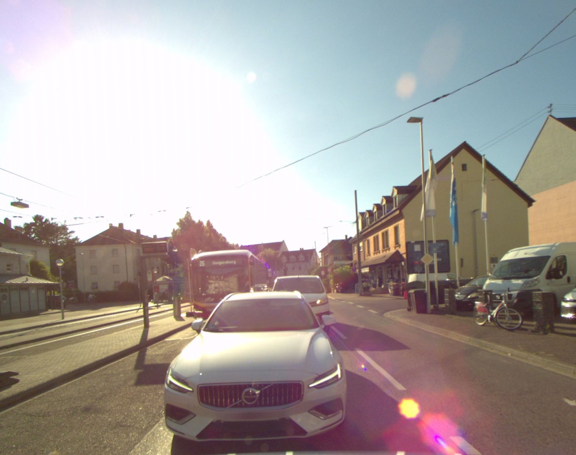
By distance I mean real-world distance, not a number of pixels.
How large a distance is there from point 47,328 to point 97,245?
48.0m

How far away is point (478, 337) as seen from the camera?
831cm

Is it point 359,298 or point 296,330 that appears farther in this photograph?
point 359,298

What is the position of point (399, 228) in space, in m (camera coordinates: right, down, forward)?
(10.21, 0.21, 30.57)

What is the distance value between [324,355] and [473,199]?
101ft

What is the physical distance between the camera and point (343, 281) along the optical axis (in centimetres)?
4214

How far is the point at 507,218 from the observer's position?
2958 cm

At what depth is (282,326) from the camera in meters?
4.83

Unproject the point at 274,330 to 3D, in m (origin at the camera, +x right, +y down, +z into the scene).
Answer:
(-0.22, 1.67, 5.11)

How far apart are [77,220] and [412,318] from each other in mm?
16020

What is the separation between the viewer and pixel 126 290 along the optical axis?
4933 centimetres

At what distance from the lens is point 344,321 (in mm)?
13442

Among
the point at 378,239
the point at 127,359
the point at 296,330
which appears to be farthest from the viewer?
the point at 378,239

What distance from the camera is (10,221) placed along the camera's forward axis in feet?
205

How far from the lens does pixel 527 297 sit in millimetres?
9977

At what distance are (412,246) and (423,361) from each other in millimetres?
23750

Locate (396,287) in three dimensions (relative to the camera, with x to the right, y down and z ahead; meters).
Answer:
(9.50, 5.31, 28.24)

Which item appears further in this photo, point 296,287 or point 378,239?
point 378,239

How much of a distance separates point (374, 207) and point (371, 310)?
22164 mm

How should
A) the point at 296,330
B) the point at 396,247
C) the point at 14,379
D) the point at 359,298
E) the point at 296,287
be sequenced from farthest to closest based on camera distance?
the point at 396,247 > the point at 359,298 > the point at 296,287 > the point at 14,379 > the point at 296,330

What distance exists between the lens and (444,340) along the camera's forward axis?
886 centimetres

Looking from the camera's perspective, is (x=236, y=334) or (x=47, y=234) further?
(x=47, y=234)

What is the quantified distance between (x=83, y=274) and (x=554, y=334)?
6685cm
